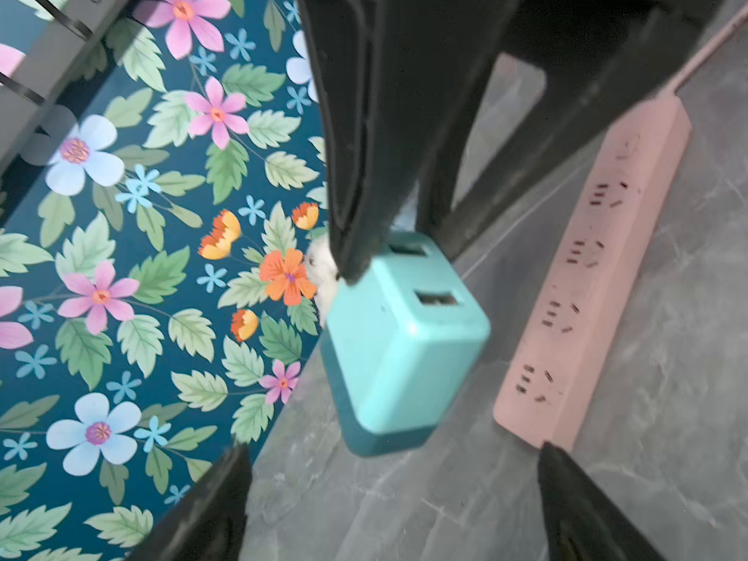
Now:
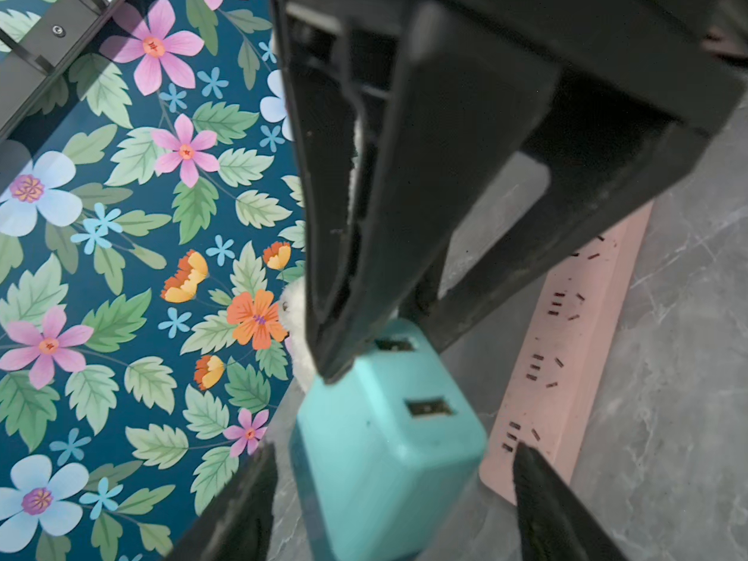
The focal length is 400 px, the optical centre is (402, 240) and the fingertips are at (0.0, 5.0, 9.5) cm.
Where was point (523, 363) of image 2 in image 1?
[540, 310]
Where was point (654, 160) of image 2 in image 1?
[640, 50]
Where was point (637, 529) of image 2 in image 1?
[645, 465]
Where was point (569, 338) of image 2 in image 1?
[586, 285]
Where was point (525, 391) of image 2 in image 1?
[540, 336]
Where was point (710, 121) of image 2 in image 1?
[699, 9]
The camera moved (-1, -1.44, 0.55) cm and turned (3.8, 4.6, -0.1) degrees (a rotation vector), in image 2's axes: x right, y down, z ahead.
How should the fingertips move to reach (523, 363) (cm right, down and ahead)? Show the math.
Match in image 1: (540, 310)
Lens distortion: small, but non-square pixels can throw off triangulation
Depth ≈ 26.5 cm
Right of the camera ≈ 8.1 cm
Down from the camera ≈ 7.7 cm
Offset = (right, down, depth) − fingertips = (8.1, 7.7, 26.5) − (0.0, 5.0, 9.5) = (8.1, 2.7, 17.0) cm
Would closing now pinch that exact spot? no
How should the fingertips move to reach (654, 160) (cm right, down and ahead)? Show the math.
Match in image 1: (640, 50)
Lens distortion: small, but non-square pixels can throw off triangulation
Depth ≈ 7.5 cm
Right of the camera = (x − centre x) × depth ÷ focal length = (654 − 402) × 7.5 ÷ 400 = 4.7 cm
Down from the camera = (y − centre y) × depth ÷ focal length = (160 − 240) × 7.5 ÷ 400 = -1.5 cm
Offset = (right, down, depth) − fingertips = (4.7, -1.5, 7.5) − (0.0, 5.0, 9.5) = (4.7, -6.5, -2.0) cm
Would closing now pinch that exact spot? no
